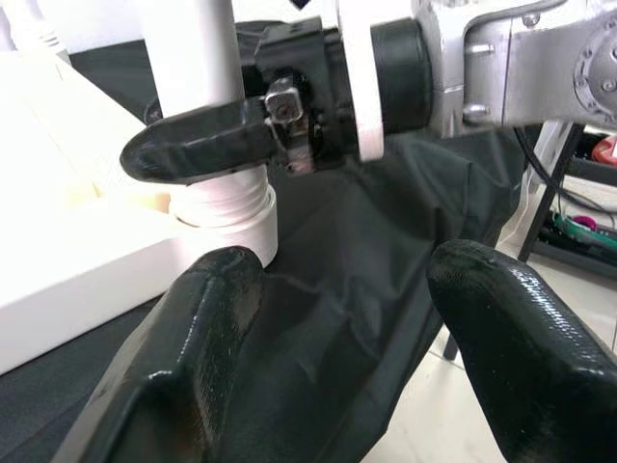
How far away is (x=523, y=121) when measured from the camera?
0.150 metres

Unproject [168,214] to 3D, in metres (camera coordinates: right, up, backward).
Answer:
(-0.083, 0.009, -0.221)

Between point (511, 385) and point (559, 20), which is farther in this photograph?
point (559, 20)

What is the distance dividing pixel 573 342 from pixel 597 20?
12.5 cm

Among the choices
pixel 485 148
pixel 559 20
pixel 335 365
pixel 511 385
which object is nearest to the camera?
pixel 511 385

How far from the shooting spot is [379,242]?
0.249 meters

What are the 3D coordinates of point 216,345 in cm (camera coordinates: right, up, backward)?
(-1.6, -1.9, -6.6)

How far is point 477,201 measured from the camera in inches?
11.76

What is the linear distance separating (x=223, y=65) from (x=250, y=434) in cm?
15.0

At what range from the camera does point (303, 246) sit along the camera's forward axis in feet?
0.799

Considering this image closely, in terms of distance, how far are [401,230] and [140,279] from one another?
162 mm

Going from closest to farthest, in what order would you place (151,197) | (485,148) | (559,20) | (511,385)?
(511,385) < (559,20) < (151,197) < (485,148)

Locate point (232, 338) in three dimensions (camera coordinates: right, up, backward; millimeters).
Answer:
(-15, -20, -74)

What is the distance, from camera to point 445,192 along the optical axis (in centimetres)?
30.0

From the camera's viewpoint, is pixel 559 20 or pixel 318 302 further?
pixel 318 302

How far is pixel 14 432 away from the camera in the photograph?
15.1 centimetres

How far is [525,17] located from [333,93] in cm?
7.1

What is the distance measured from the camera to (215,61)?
155 millimetres

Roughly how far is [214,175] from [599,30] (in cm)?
14.7

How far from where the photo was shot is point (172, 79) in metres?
0.157

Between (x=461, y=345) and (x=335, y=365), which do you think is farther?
(x=335, y=365)

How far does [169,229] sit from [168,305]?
140 mm

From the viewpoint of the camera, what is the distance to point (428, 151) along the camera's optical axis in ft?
1.075
